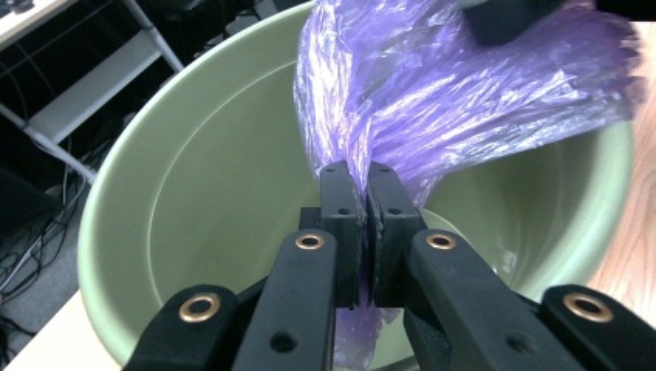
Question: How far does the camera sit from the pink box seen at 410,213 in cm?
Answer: Not in view

Question: Tell me the distance from the viewpoint to the surface at 13,207. Measure in cm.
Answer: Approximately 135.8 centimetres

Question: Give the depth of the bag seen at 451,108 relative to the camera. Measure in cm.
Answer: Approximately 11.0 centimetres

Question: how far is the surface at 464,93 from the surface at 639,217 in real life
Measure in cm.
Answer: Approximately 25.9 centimetres

